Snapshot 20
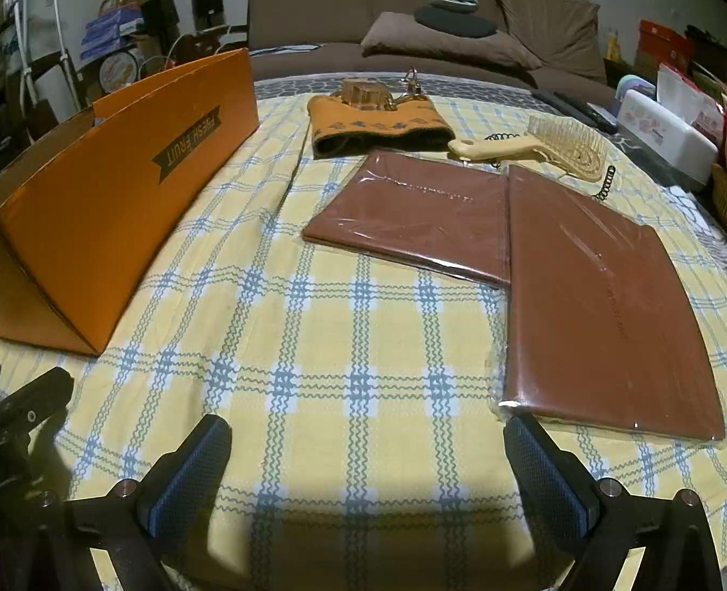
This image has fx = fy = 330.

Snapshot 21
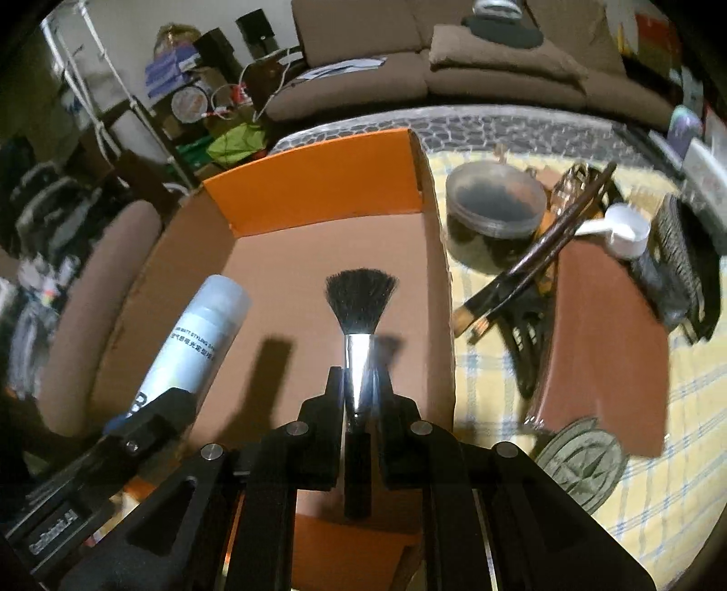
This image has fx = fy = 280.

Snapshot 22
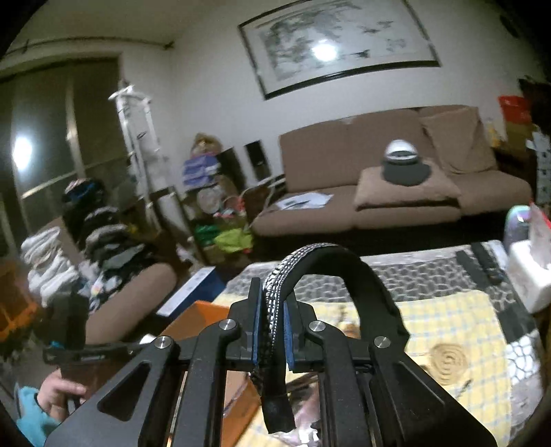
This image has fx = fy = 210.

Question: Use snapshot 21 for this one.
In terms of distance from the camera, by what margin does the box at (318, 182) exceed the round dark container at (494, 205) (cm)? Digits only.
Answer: 7.2

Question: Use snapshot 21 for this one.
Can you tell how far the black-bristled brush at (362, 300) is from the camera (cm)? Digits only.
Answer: 12.4

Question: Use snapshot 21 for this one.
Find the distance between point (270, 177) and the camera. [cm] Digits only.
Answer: 24.7

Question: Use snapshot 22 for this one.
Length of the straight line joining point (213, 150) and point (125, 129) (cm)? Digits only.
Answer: 103.7

